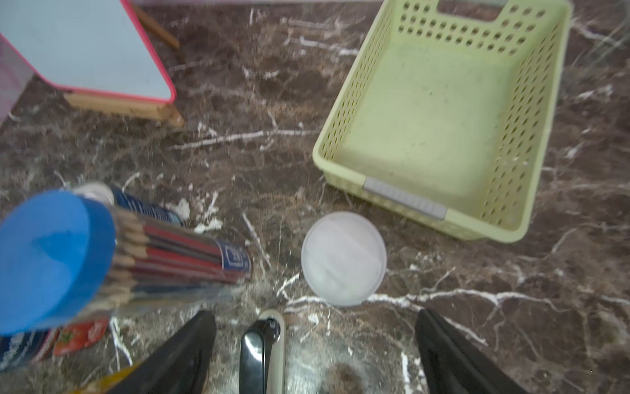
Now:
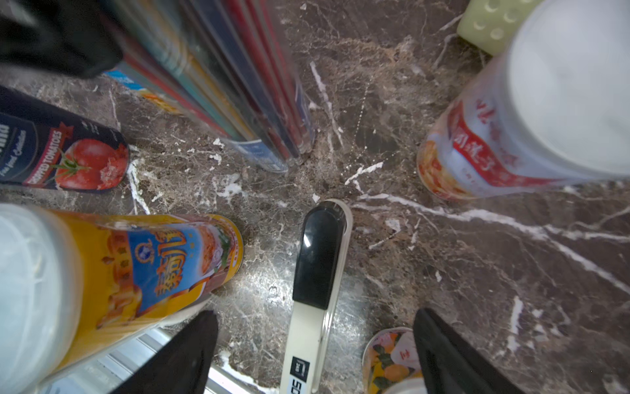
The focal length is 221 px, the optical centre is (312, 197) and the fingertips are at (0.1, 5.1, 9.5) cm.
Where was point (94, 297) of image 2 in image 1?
out of view
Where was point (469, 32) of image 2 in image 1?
[332, 183]
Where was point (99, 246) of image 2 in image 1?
out of view
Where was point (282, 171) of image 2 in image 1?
[231, 295]
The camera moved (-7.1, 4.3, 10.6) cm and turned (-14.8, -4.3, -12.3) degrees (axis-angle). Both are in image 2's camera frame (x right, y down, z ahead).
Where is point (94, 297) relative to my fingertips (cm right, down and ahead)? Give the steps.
In image 1: out of view, so can't triangulate
Depth ≈ 8.7 cm
Right of the camera ≈ -8.6 cm
Down from the camera ≈ 3.7 cm
From the fingertips = (right, down, depth) − fingertips = (-8.6, 3.7, 8.7) − (0.1, 5.1, 9.5) = (-8.7, -1.4, -0.8) cm
Between the fingers? no
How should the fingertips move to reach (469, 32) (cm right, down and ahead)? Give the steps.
In image 1: (332, 183)
Lens distortion: small
Corrected for the turn = (332, 183) rotated by (14.8, 4.3, 12.3) degrees = (359, 130)
Disparity in x = 359 − 469 = -110 px
Pixels from centre = 359 − 312 = 47 px
Depth = (focal length × move right − pixels from centre × move ahead) ÷ disparity = (221 × (-7.1) − 47 × 10.6) ÷ (-110) = (-1569.1 − 498.2) ÷ (-110) = -2067.3 ÷ (-110) = 18.8 cm
Right of the camera ≈ 13.4 cm
Down from the camera ≈ -13.1 cm
From the fingertips = (right, down, depth) − fingertips = (13.4, -13.1, 18.8) − (0.1, 5.1, 9.5) = (13.3, -18.2, 9.3) cm
Between the fingers? no
